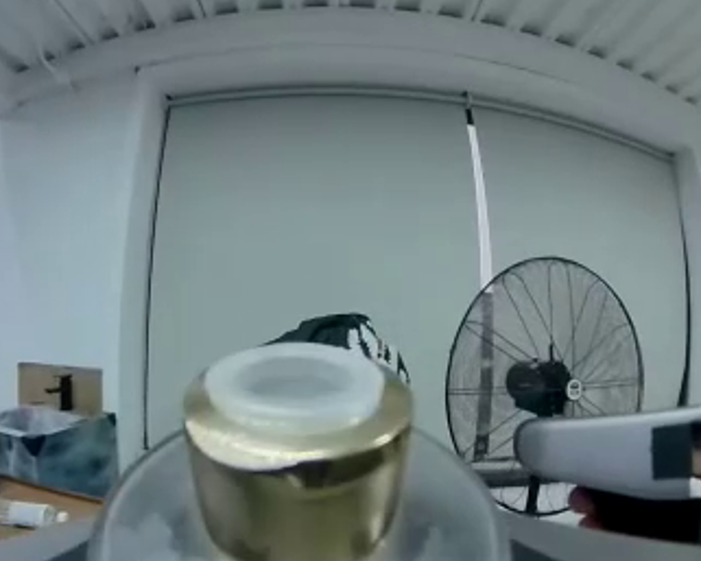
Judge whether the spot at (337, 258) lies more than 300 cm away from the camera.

no

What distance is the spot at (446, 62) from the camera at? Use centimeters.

Around 165.1 cm.

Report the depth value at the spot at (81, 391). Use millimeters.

About 1131 mm from the camera.

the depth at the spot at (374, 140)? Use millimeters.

The camera is 1764 mm from the spot at (374, 140).

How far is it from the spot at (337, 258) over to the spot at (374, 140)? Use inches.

About 27.0 in, straight-line.

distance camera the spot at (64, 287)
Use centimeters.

125.9 cm from the camera.

